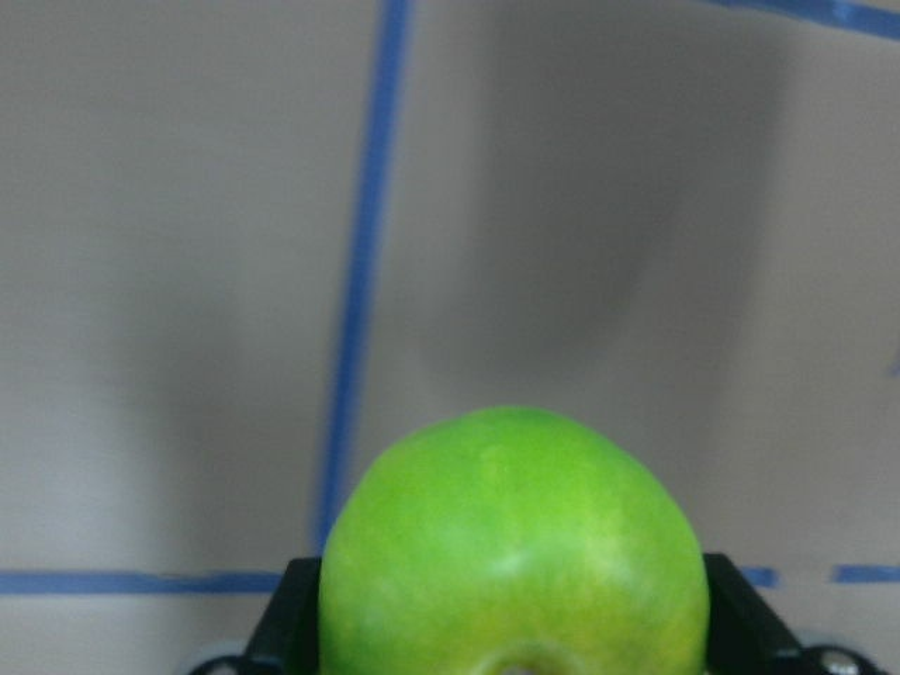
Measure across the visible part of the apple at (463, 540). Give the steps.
Physical span ≈ 8.2 cm
Edge pixels: (328, 540), (696, 540)
Span in pixels = 696 - 328 = 368 px
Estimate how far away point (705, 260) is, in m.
0.263
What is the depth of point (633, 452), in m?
0.276
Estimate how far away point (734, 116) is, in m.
0.252
